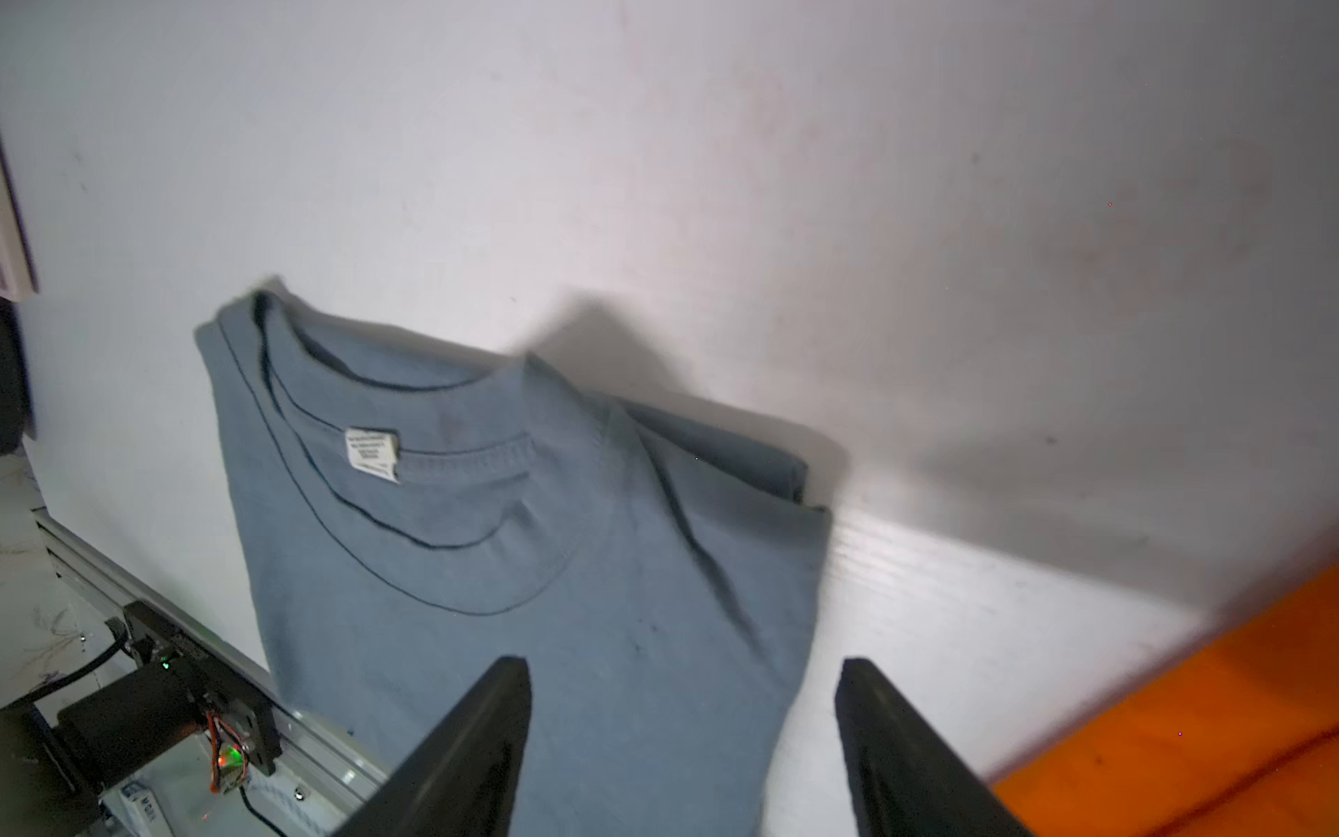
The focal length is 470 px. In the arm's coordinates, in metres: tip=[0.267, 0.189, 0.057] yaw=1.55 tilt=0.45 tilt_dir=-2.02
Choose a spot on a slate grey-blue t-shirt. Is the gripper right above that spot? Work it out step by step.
Slate grey-blue t-shirt: pixel (560, 527)
Spot straight below the gripper: (727, 586)
Offset right in the image ≈ -0.055 m
Offset up in the image ≈ 0.003 m
Image right, in the arm's axes = (cos(yaw), sin(yaw)) = (cos(1.55), sin(1.55)) = (0.021, 1.000)
Image up, in the arm's axes = (-sin(yaw), cos(yaw)) = (-1.000, 0.021)
Move = offset right × image right + offset up × image up = -0.055 × (0.021, 1.000) + 0.003 × (-1.000, 0.021) = (-0.004, -0.055) m
New position = tip + move = (0.267, 0.189) + (-0.004, -0.055) = (0.263, 0.134) m
Distance to move = √((-0.004)² + (-0.055)²) = 0.055 m
Lined up (within 0.02 m)? 0.055 ≥ 0.02, so no
